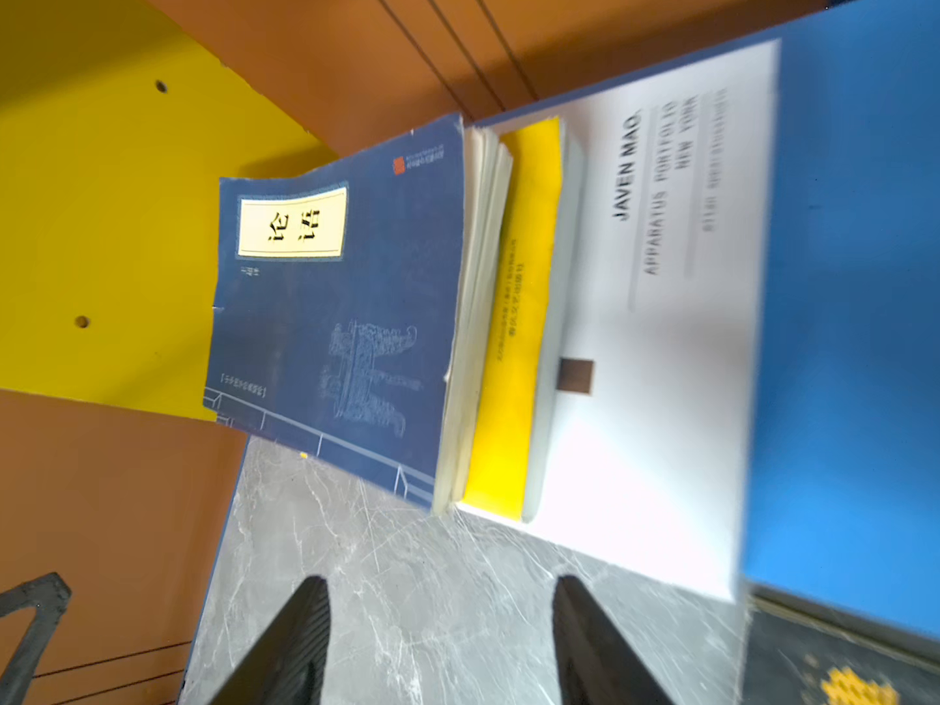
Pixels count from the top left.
Q: If each object's y is its pixel distance from the top edge of the image, which is farther from zero, the yellow book @ [503, 445] or the navy book @ [342, 241]? Answer in JSON.
A: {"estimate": "the yellow book"}
Q: Cutting away the image from the top down, is the yellow book @ [503, 445] gone before the navy book @ [342, 241]? Answer in JSON.
A: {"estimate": "no"}
Q: From the camera's viewpoint, should the navy book @ [342, 241] be moved left or right to close the sideways gap to the yellow book @ [503, 445]? Answer in JSON.
A: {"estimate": "right"}
Q: Reading the image from its left edge, does the navy book @ [342, 241] come later than the yellow book @ [503, 445]? Answer in JSON.
A: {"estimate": "no"}
